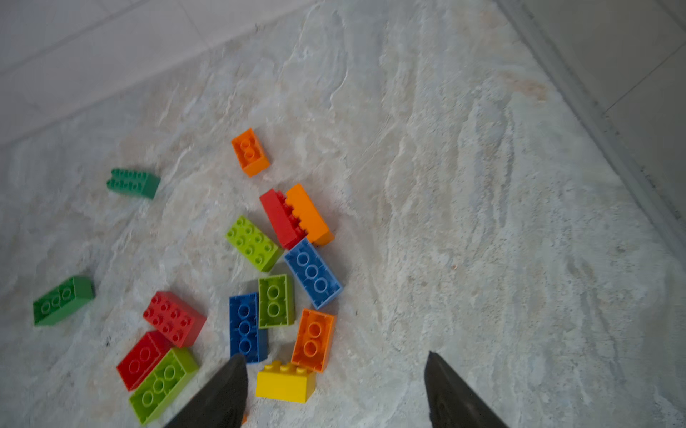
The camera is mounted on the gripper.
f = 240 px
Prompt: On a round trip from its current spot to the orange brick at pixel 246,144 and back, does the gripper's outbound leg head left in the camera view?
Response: Yes.

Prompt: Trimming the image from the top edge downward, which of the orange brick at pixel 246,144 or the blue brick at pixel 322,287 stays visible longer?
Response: The blue brick.

